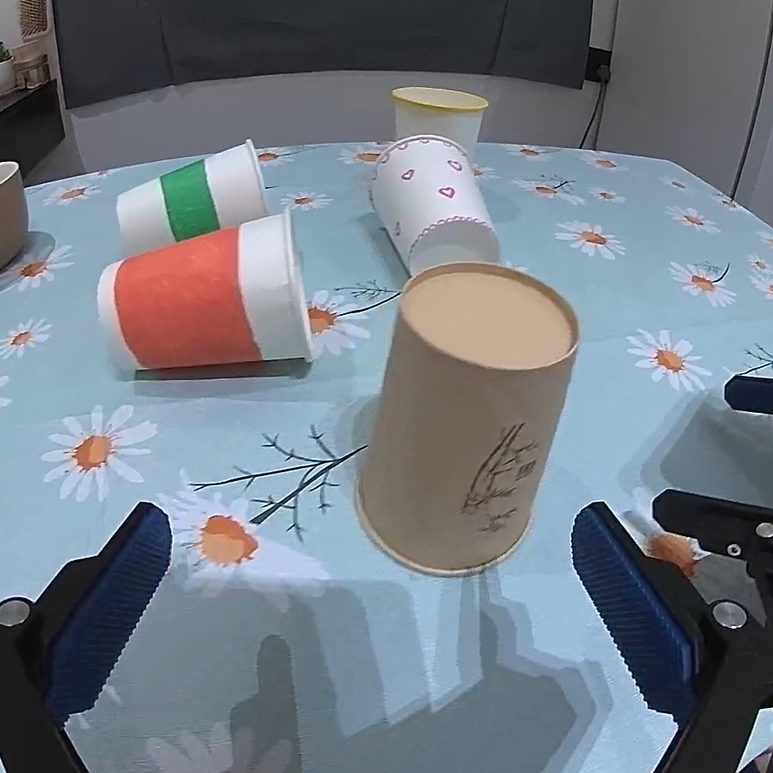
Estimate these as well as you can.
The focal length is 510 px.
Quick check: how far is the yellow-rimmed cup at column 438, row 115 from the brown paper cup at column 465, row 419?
Around 27.1cm.

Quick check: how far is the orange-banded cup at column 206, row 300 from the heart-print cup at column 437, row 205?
Around 13.7cm.

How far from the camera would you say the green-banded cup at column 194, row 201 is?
Around 26.9cm.

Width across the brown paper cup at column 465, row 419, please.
Around 5.1cm.

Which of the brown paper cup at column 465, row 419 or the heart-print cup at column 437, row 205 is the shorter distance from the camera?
The brown paper cup.

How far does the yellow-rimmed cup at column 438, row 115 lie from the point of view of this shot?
Around 31.9cm.

